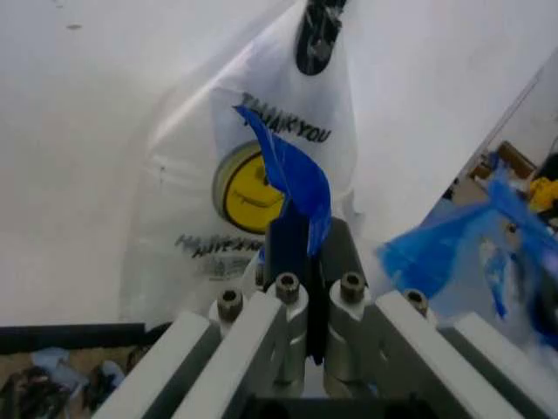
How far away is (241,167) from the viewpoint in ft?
1.20

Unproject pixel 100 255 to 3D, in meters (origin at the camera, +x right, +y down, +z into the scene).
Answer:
(-0.270, 0.049, 0.434)

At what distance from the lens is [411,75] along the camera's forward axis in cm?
45.1

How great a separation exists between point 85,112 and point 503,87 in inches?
27.63

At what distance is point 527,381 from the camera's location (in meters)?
0.06

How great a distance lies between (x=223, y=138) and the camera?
344 mm

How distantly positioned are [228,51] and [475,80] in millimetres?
453

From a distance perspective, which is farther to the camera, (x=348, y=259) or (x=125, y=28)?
(x=125, y=28)

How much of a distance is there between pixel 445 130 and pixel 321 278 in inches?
22.56

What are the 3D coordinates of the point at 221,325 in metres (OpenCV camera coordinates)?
(-0.016, 0.025, 0.084)

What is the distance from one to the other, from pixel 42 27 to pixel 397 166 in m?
0.56

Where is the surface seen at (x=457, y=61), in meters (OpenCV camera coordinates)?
(0.304, -0.189, 0.467)

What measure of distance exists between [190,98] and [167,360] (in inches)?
11.60

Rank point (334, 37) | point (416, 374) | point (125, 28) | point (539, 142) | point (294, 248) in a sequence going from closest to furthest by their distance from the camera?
1. point (416, 374)
2. point (294, 248)
3. point (125, 28)
4. point (334, 37)
5. point (539, 142)

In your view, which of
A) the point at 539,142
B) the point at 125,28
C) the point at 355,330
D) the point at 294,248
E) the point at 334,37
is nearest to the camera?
the point at 355,330

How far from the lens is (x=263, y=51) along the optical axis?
0.32 m

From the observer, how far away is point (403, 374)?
67mm

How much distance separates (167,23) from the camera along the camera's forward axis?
0.30 metres

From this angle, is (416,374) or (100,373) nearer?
(416,374)

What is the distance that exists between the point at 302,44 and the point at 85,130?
27.0 centimetres

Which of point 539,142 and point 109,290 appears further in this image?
point 539,142

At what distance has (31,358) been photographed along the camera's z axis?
480 mm

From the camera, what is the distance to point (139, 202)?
1.113 ft
